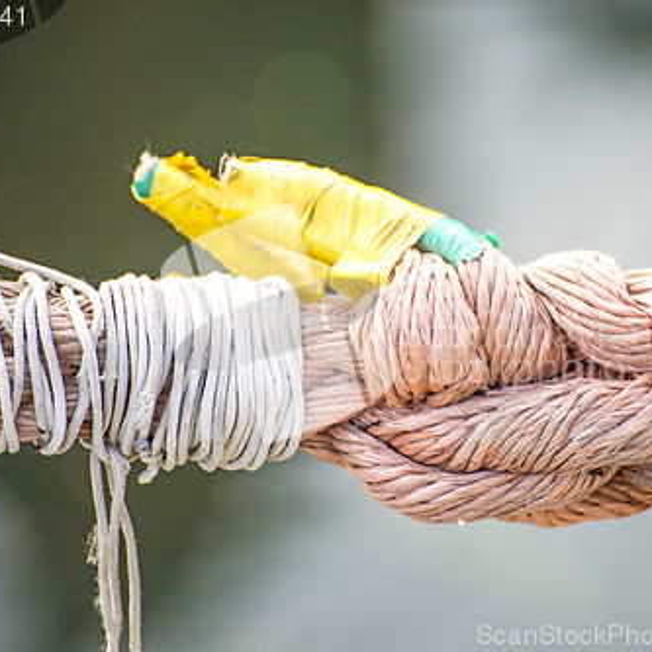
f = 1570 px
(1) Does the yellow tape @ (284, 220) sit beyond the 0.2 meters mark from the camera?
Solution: Yes
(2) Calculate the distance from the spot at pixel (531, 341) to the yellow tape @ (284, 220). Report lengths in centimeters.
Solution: 8.0
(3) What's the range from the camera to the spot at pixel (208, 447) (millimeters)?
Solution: 404
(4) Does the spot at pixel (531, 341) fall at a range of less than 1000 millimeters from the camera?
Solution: Yes
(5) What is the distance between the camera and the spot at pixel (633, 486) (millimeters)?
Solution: 427
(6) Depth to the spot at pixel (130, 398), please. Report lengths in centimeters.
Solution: 39.7
